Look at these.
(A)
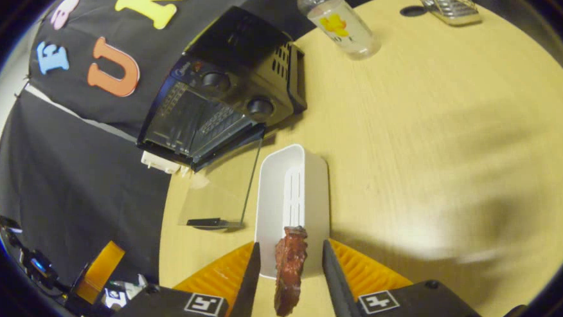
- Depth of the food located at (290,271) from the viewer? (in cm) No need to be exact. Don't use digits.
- nine centimetres
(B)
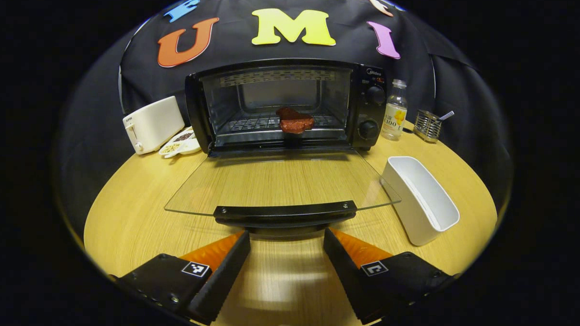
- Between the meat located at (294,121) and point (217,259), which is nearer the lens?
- point (217,259)
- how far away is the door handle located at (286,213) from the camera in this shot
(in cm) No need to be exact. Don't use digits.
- thirteen centimetres
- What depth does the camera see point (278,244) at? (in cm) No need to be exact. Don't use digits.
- fourteen centimetres
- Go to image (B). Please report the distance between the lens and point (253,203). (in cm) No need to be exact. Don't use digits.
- twenty centimetres
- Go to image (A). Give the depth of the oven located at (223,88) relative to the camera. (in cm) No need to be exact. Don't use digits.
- twenty-three centimetres
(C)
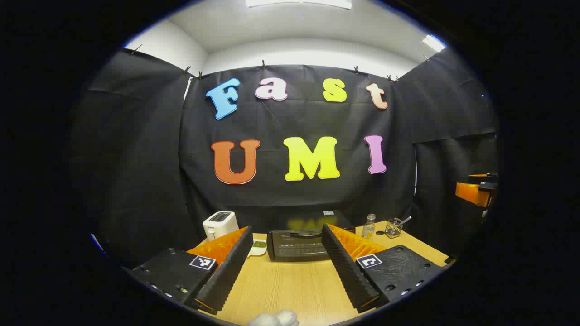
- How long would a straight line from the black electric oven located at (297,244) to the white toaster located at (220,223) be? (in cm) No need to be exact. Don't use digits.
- thirty-six centimetres
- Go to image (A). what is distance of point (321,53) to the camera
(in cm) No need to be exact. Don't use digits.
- thirty-eight centimetres
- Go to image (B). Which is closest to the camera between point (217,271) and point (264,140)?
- point (217,271)
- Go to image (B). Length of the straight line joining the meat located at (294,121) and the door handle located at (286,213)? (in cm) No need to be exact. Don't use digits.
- nineteen centimetres
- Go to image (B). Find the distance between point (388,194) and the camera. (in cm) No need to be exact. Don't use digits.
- eighteen centimetres
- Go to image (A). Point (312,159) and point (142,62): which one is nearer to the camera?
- point (312,159)
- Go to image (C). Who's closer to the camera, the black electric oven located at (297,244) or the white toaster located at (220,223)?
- the black electric oven
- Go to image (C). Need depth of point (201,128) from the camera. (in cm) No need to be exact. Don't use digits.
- eighty-two centimetres
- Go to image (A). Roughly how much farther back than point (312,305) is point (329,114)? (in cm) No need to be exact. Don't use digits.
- thirteen centimetres
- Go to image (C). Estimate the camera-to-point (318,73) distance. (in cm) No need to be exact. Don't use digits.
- ninety-one centimetres
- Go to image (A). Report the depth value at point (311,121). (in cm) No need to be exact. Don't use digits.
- thirty-one centimetres
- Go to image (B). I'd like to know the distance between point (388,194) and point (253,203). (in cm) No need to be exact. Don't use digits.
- nineteen centimetres
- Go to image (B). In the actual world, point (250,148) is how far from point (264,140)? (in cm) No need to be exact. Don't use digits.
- three centimetres
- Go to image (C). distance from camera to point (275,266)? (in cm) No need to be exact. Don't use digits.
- forty-six centimetres
